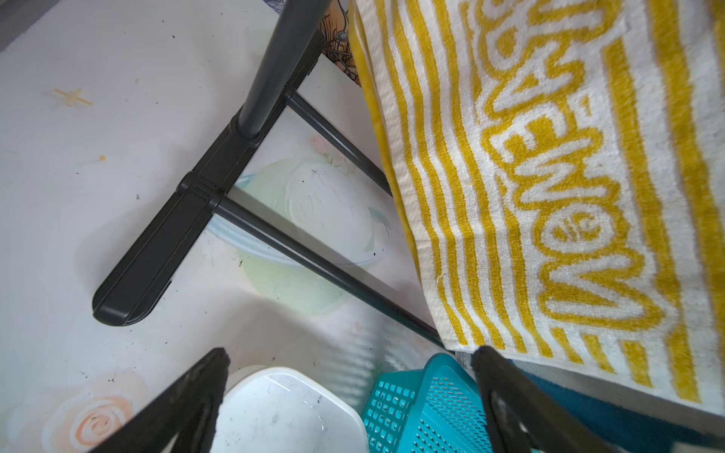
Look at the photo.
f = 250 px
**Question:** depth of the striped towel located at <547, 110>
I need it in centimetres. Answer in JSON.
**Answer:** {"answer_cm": 13.8}

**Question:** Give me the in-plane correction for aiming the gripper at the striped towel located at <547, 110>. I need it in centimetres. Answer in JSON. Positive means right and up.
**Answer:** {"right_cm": 10.5, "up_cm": 7.5}

